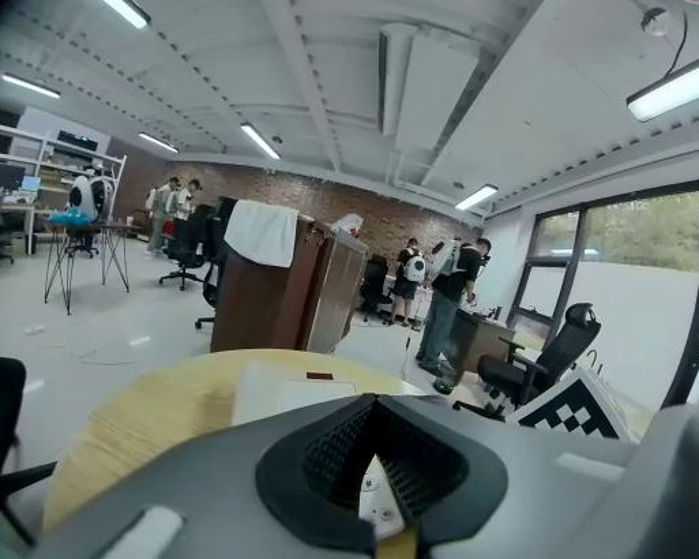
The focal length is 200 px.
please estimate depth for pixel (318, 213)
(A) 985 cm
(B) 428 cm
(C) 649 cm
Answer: B
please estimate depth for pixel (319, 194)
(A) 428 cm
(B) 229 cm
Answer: A
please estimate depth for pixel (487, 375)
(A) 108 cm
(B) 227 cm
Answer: A
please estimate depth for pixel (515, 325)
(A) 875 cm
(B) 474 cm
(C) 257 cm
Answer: C
